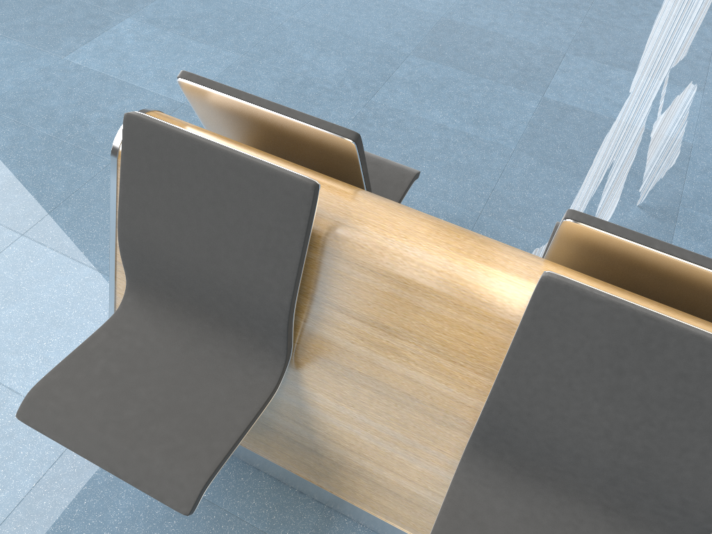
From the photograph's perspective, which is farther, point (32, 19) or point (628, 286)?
point (32, 19)

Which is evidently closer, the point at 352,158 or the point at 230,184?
the point at 230,184

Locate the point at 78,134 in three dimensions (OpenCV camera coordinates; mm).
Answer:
(-1215, -581, 2704)

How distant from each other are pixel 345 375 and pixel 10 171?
184 cm

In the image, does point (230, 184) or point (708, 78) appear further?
point (708, 78)

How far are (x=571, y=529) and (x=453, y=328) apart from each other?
0.51 metres

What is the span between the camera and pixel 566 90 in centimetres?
318

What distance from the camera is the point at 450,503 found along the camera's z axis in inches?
53.5

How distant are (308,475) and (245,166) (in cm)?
89

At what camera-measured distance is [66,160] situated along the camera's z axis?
2590 mm

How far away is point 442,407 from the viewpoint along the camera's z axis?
4.68ft

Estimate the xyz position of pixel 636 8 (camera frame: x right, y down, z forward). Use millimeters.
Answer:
(1743, -1605, 3831)

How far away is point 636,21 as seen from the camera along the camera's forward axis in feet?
12.2

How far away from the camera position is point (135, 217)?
58.1 inches

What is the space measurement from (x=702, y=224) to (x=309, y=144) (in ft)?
6.26

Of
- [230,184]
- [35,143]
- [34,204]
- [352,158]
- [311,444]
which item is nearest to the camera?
[230,184]

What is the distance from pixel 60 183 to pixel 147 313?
1177 mm

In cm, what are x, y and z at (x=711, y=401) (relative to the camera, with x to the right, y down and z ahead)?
(63, 24, 110)

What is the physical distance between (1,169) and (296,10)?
6.09 feet

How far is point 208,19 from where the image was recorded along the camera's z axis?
11.2 feet

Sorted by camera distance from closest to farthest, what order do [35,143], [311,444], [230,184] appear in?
[230,184], [311,444], [35,143]

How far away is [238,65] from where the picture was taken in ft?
10.3

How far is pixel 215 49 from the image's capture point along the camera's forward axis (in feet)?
10.6
